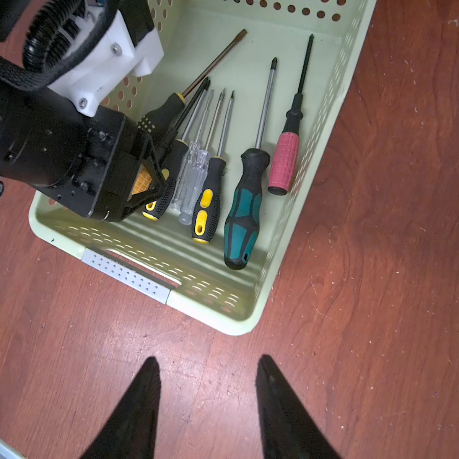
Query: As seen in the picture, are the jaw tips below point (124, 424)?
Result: no
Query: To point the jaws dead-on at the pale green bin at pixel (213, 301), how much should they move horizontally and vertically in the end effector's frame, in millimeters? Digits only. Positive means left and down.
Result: [+2, +46]
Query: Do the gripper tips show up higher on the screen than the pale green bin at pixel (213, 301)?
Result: no
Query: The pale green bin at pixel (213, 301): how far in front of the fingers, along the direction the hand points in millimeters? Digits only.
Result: 88
